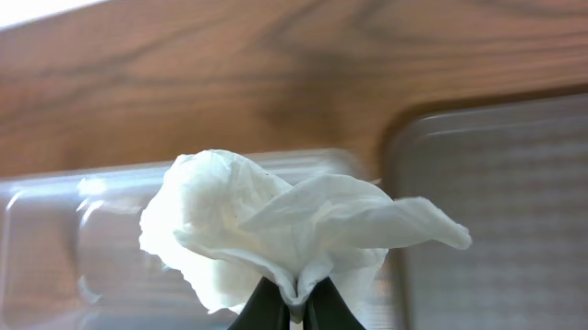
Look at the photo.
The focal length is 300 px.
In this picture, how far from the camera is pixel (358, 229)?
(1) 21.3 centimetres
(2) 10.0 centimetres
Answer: 2
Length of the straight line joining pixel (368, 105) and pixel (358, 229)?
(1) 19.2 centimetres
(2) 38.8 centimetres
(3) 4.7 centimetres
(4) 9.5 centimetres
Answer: 1
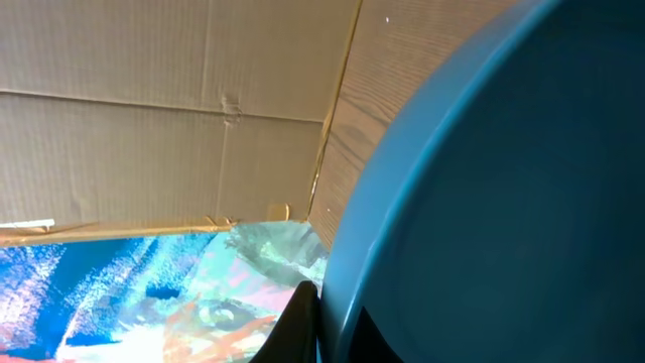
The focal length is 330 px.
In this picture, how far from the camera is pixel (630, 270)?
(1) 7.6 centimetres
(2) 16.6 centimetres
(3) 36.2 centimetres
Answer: 2
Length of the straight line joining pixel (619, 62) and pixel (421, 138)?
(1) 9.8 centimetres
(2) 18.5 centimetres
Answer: 1
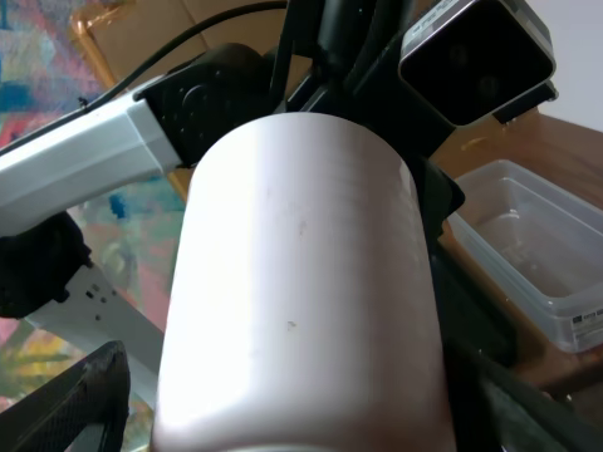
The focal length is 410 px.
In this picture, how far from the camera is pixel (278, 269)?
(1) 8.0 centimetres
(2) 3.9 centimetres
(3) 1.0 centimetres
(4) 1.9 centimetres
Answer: 1
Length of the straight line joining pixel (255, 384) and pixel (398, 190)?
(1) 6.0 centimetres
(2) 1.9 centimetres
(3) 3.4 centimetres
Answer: 1
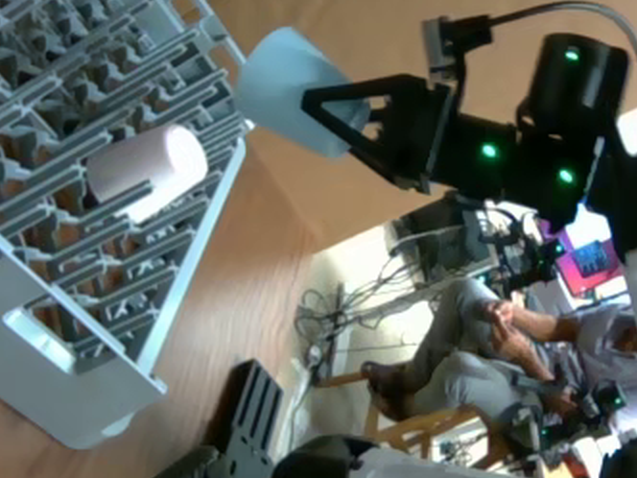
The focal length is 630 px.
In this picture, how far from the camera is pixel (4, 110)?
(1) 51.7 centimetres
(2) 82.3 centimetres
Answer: 1
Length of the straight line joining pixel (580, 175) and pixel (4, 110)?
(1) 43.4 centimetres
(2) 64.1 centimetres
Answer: 1
